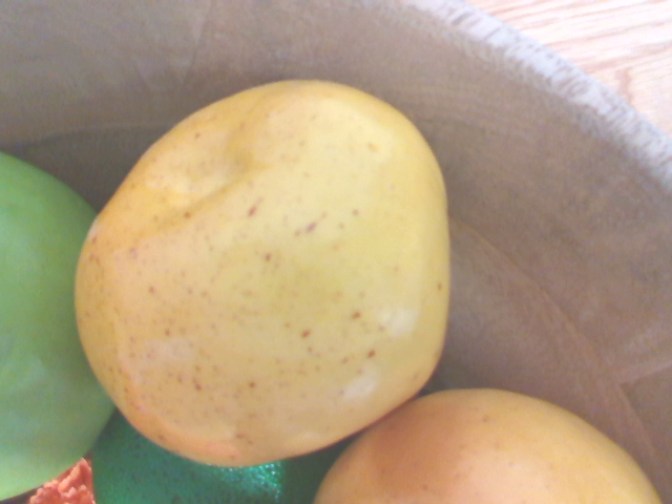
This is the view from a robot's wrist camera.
<question>Between the round pear at [483, 456] and the spot at pixel [307, 383], what's the distance?</question>
<answer>~0.045 m</answer>
<question>The round pear at [483, 456] is less than 0.08 m from camera, true?</question>
<answer>no</answer>
<question>how much deeper in the frame is the spot at pixel [166, 463] than the spot at pixel [167, 163]</question>
<answer>~0.034 m</answer>
<question>The spot at pixel [617, 232] — depth?</question>
<answer>~0.132 m</answer>
<question>Pick the farther one: the spot at pixel [307, 383] or the spot at pixel [457, 476].</question>
<answer>the spot at pixel [457, 476]</answer>
<question>camera to the spot at pixel [63, 342] distance pls</question>
<answer>~0.128 m</answer>
<question>In this picture, how far from the camera is the spot at pixel [53, 275]?</question>
<answer>~0.128 m</answer>
